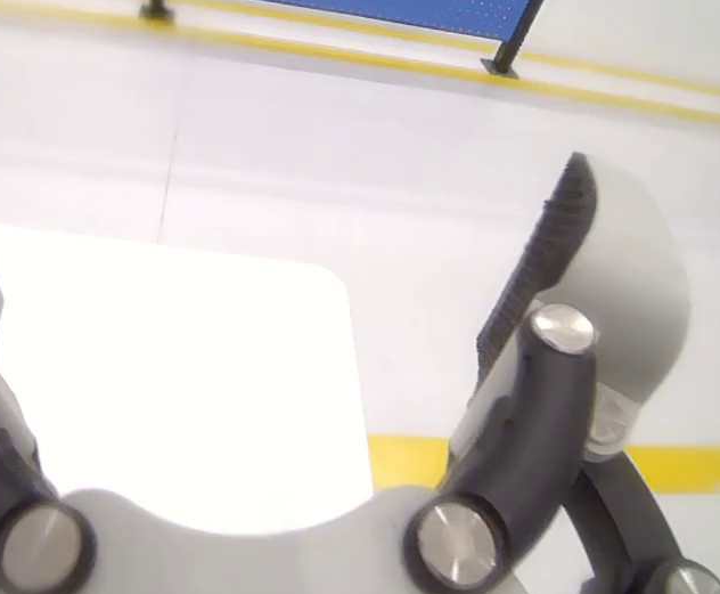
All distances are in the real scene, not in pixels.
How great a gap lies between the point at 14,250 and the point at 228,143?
1.175m

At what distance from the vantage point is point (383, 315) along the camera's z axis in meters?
1.334

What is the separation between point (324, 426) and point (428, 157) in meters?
1.434

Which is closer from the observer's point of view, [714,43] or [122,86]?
[122,86]

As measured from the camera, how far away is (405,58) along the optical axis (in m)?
2.040

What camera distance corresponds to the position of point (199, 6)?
1.874 m

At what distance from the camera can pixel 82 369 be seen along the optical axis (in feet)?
1.256

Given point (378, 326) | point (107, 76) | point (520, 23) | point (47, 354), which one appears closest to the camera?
point (47, 354)

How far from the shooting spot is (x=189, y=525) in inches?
13.97

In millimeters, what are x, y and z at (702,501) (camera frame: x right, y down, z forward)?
(695, 409, 1314)

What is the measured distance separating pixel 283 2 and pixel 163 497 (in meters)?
2.016

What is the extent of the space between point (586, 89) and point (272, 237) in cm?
165.4

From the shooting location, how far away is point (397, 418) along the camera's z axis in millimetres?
1209

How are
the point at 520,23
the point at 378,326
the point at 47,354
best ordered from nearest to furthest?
the point at 47,354 < the point at 378,326 < the point at 520,23

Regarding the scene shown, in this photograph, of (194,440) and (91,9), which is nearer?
(194,440)

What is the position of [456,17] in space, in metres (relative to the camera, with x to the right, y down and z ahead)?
(0.399, -1.107, 2.100)

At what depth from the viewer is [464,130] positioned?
1.877 meters

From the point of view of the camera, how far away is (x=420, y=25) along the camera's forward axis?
2099 mm

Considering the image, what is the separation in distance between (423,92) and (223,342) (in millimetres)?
1732

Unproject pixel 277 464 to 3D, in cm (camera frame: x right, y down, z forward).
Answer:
(-5.7, 11.1, 39.2)

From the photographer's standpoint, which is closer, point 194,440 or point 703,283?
point 194,440

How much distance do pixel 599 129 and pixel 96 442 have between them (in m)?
2.170

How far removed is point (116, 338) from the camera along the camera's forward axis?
405 millimetres
